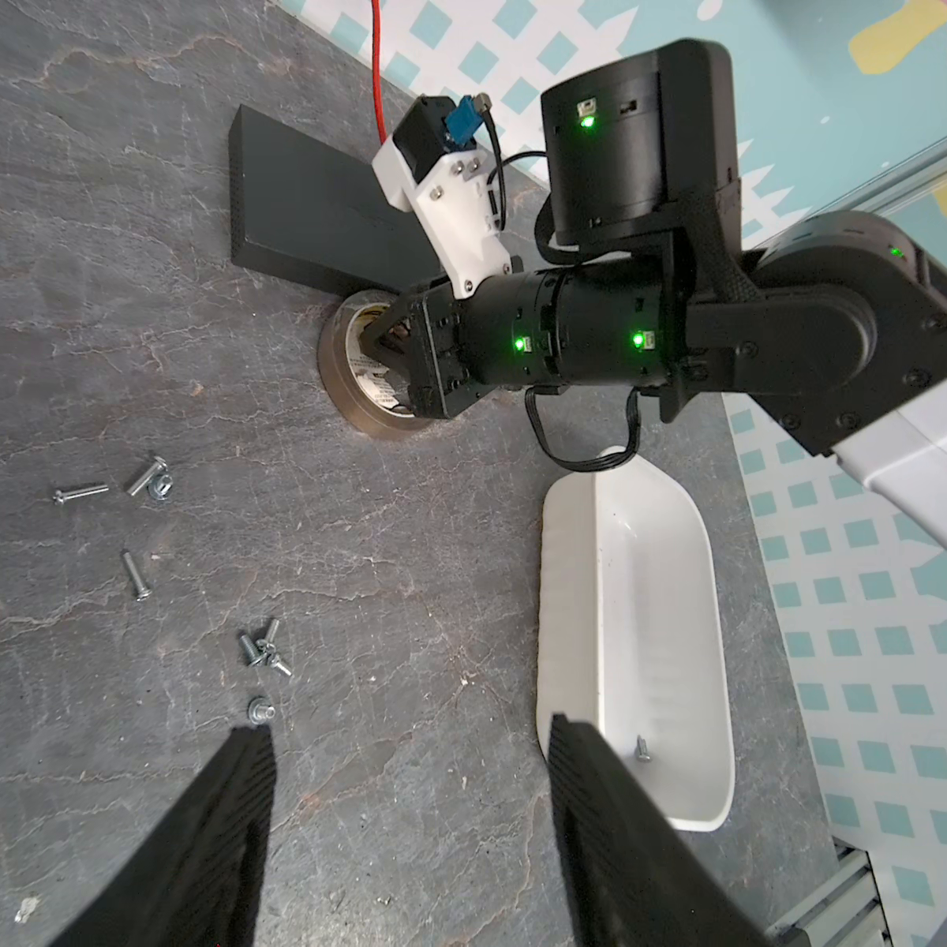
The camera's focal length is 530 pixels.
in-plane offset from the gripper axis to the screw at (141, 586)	left: 13 centimeters / down: 8 centimeters
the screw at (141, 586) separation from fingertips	20 centimeters
